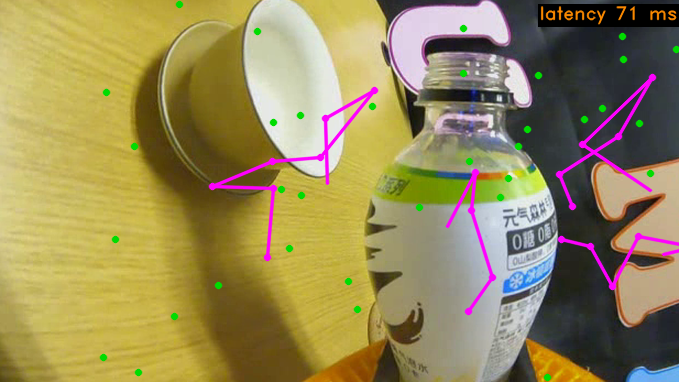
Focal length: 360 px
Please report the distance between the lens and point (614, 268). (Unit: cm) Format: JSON {"estimate_cm": 48.2}
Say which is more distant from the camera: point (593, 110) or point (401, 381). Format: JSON {"estimate": "point (593, 110)"}
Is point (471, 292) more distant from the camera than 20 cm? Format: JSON {"estimate": false}
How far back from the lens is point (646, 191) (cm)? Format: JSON {"estimate_cm": 46.2}
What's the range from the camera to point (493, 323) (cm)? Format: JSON {"estimate_cm": 8.2}
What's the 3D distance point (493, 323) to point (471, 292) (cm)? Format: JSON {"estimate_cm": 1.5}
